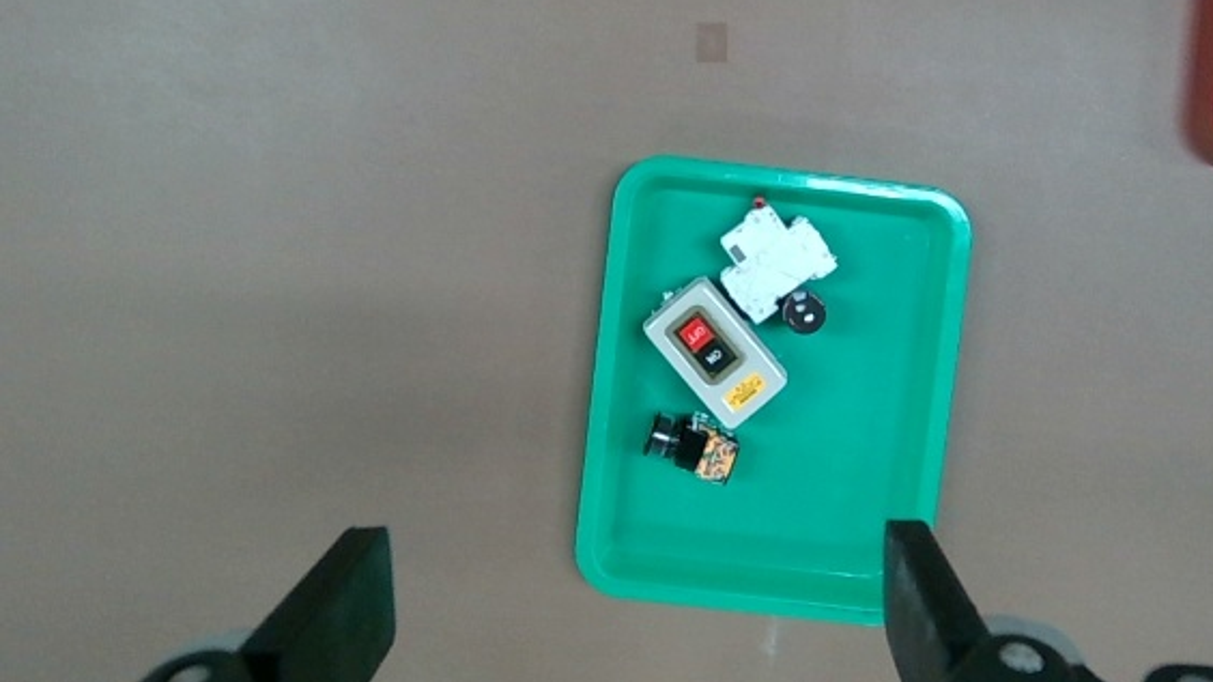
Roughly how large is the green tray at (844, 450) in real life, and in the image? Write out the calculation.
Actual span ~ 32.8 cm
Opposite edges: (747, 609), (798, 173)
Span in pixels = sqrt((798 - 747)**2 + (609 - 173)**2) = 439 px
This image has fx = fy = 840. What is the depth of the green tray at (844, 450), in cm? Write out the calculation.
Depth = focal length * actual span / span in pixels = 840 * 32.8 / 439 = 62.8 cm
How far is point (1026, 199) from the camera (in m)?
0.634
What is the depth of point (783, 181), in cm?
61.1
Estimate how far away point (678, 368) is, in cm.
58.5
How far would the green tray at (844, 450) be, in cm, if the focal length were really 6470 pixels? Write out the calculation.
Depth = focal length * actual span / span in pixels = 6470 * 32.8 / 439 = 483.4 cm
